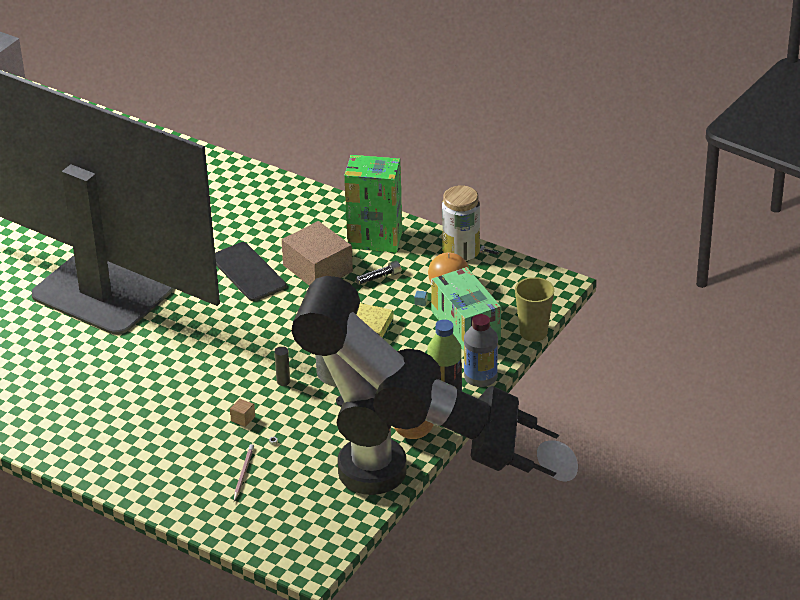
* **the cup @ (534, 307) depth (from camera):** 3.71 m.
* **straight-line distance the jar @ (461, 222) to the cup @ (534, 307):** 0.26 m.
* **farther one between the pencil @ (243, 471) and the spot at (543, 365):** The spot at (543, 365).
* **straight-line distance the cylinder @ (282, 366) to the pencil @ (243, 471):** 0.23 m.
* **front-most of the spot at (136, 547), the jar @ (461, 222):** The jar @ (461, 222).
